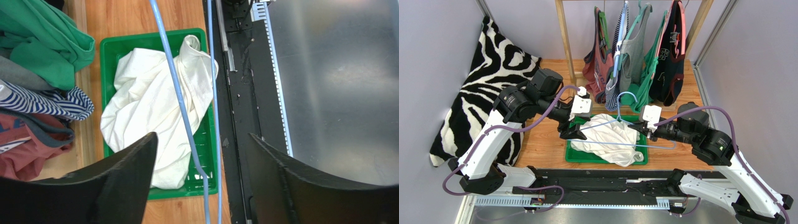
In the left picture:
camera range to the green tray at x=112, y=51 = 49.7 centimetres
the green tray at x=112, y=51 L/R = left
